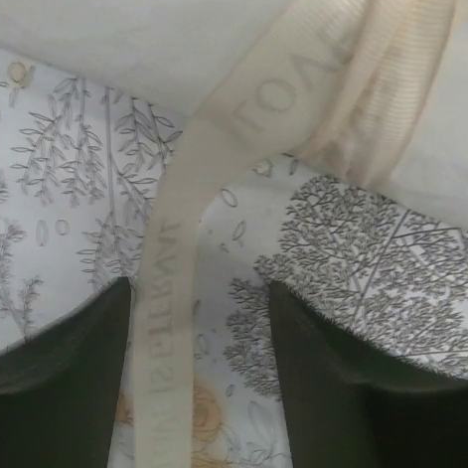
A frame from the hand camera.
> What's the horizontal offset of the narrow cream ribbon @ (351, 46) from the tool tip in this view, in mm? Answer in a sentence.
Lining my fingers up with the narrow cream ribbon @ (351, 46) takes a sideways move of 35 millimetres right.
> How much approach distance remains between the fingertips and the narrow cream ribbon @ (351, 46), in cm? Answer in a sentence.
Along where the gripper points, the separation between its tips and the narrow cream ribbon @ (351, 46) is 1.5 centimetres.
